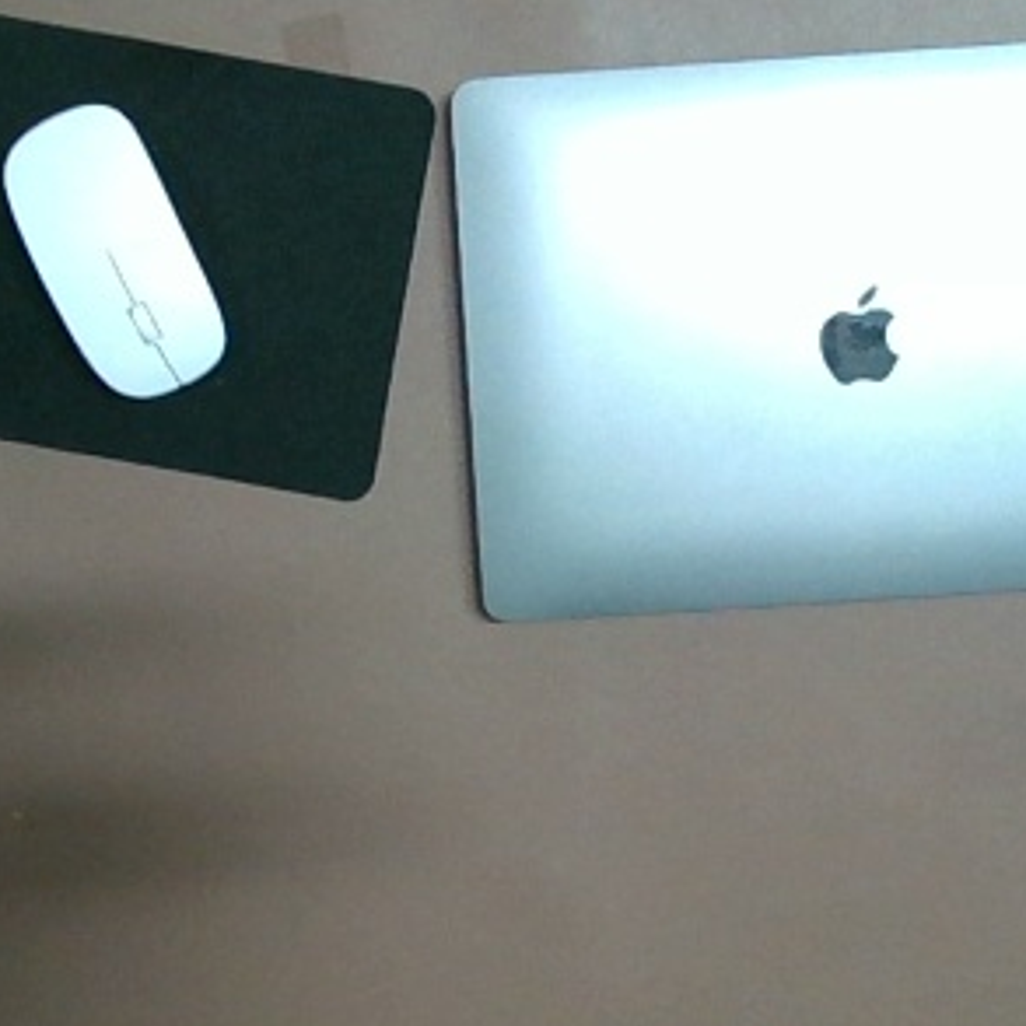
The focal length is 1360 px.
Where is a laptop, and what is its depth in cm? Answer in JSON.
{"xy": [831, 327], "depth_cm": 53.0}
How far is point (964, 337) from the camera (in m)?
0.531
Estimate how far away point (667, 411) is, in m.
0.537
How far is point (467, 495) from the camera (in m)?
0.548
